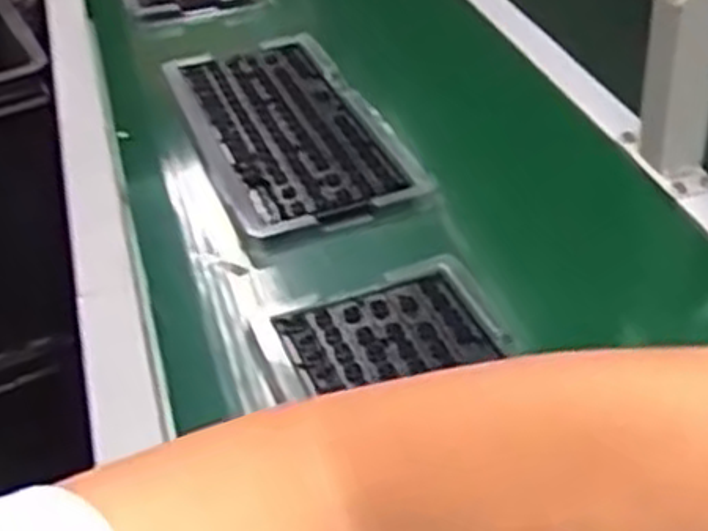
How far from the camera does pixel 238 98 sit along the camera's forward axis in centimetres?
95.0

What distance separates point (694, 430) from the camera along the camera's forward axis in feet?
0.726

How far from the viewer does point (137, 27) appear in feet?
3.871

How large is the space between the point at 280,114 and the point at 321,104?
0.131 ft

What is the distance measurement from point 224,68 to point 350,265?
0.299m

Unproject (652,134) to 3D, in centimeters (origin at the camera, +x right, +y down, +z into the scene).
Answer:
(23.7, -10.4, 78.9)

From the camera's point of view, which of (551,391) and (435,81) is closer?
(551,391)

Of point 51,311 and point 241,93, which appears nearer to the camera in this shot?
point 241,93

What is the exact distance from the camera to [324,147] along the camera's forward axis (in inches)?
34.80

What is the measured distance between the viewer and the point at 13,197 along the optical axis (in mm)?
994

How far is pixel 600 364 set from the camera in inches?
9.62

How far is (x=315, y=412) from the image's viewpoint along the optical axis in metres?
0.260

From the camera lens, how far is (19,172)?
1027 millimetres

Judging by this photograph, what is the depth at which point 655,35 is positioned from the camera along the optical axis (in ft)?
2.423

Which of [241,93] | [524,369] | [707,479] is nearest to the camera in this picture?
[707,479]

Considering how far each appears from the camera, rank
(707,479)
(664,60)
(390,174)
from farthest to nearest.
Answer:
(390,174) > (664,60) > (707,479)

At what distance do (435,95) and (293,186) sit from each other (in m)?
1.095

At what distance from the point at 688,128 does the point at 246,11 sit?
24.40 inches

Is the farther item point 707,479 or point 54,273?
point 54,273

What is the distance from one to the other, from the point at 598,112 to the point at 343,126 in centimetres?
56.0

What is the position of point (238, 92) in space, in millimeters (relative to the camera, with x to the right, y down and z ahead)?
(-111, -166, 965)

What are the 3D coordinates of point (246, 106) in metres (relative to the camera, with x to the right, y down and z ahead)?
(-0.101, -0.148, 0.936)

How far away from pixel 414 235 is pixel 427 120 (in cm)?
112.6
